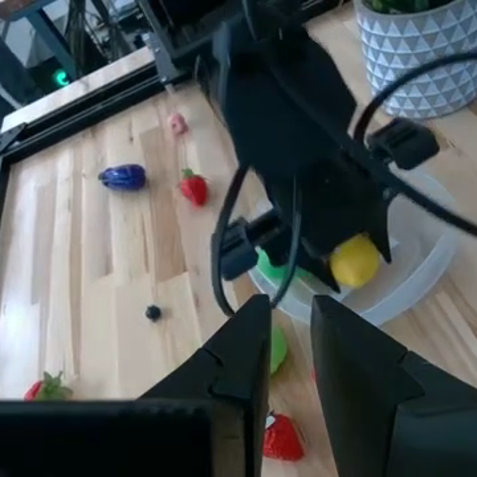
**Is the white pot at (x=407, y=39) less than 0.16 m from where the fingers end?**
no

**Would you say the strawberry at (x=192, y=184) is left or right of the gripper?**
Relative to the end effector, the strawberry at (x=192, y=184) falls on the left.

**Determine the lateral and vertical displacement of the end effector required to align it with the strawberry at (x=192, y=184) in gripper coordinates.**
The in-plane displacement from the gripper axis to the strawberry at (x=192, y=184) amounts to 8.9 cm to the left and 5.3 cm down.

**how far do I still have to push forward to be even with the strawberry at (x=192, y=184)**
Counting only the direction the gripper points, the strawberry at (x=192, y=184) is ahead of the jaw tips by 40.0 cm.

